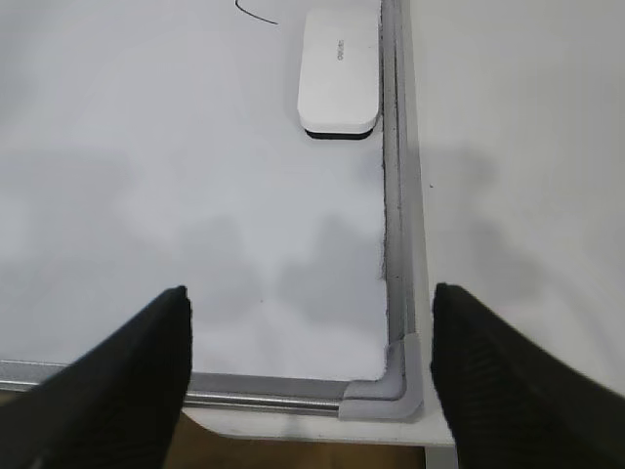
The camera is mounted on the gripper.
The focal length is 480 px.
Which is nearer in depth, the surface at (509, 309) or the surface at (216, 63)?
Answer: the surface at (509, 309)
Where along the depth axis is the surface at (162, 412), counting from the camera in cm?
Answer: 9.7cm
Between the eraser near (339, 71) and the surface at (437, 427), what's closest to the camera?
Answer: the surface at (437, 427)
